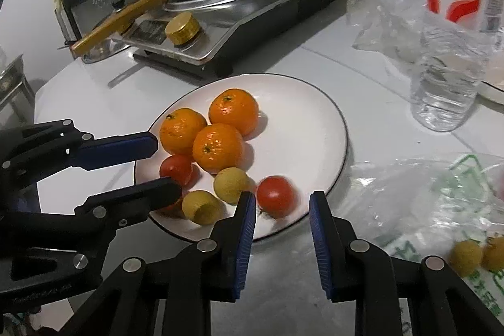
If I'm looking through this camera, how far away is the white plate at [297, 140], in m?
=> 0.213 metres or so.
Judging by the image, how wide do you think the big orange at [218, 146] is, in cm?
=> 3.9 centimetres or so.
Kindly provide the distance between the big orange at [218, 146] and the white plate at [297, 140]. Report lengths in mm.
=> It's about 70 millimetres.
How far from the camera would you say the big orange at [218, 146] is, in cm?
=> Estimated at 17.5 centimetres.
